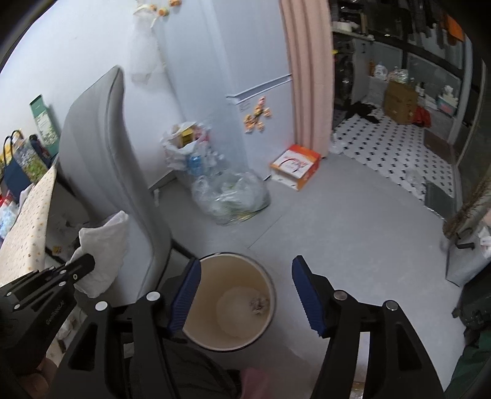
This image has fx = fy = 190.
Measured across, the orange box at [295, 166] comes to 23.5 centimetres.
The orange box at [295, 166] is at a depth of 105.6 centimetres.
